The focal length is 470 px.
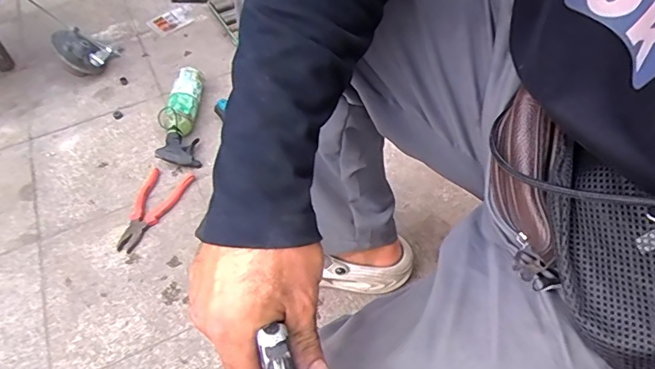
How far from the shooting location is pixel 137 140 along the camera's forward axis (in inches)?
39.75

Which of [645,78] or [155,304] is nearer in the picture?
[645,78]

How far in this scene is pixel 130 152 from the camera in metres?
0.991

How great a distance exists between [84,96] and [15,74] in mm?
223

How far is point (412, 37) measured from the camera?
17.36 inches

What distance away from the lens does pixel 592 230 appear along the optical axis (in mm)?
304

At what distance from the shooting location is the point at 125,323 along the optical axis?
745mm

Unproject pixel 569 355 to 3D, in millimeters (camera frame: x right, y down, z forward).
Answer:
(169, 119, 328)

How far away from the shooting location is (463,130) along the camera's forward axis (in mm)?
465

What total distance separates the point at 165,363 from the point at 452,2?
621 millimetres

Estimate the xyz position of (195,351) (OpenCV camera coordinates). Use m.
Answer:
(-0.198, 0.250, 0.707)

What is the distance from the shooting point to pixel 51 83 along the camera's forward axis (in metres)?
1.172

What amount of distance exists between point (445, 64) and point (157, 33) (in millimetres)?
1052

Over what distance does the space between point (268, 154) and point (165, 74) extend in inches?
38.87

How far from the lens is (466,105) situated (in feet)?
1.488

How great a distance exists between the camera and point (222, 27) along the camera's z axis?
1296 mm

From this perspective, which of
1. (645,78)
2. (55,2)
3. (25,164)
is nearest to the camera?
(645,78)

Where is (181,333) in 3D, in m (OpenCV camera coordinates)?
(-0.226, 0.230, 0.729)

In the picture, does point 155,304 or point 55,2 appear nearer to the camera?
point 155,304

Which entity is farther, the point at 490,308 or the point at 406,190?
the point at 406,190

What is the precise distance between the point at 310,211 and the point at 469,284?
180 millimetres

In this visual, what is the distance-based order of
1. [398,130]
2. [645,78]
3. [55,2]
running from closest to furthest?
[645,78], [398,130], [55,2]

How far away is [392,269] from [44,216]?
66.2cm
